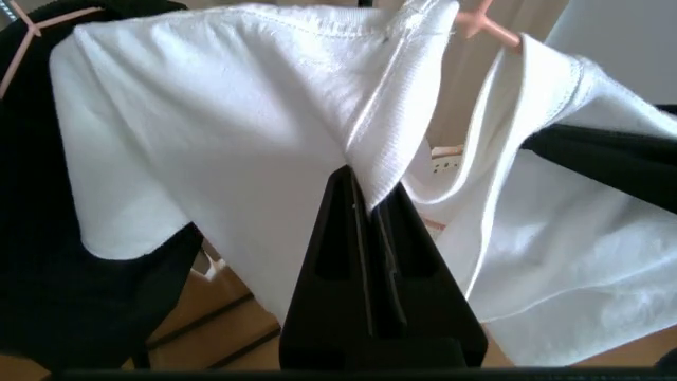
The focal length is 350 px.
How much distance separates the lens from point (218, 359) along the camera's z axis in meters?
1.17

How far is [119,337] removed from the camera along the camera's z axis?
1.493 ft

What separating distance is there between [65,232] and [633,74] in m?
1.33

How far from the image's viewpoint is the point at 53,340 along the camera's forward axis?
1.215ft

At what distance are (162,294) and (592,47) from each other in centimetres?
128.8

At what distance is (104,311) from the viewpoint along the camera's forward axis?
0.42 metres

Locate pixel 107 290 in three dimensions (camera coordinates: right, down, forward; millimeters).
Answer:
(-277, 122, 414)

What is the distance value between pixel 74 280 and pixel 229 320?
3.133ft

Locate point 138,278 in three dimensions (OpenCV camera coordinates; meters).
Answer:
(-0.266, 0.120, 0.459)

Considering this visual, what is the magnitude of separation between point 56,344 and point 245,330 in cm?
90.8

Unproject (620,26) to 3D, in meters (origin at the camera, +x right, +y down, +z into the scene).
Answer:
(0.784, -0.449, 0.945)

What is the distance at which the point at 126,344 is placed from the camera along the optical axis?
0.48m

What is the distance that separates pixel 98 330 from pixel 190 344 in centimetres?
89.1

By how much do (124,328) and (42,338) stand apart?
10.5 cm

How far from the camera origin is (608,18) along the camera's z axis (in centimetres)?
96.0

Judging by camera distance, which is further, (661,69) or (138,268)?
(661,69)

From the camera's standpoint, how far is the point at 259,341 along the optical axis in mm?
1199

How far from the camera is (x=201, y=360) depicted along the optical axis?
1168mm

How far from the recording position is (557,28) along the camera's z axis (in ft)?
3.57

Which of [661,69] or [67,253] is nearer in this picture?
[67,253]
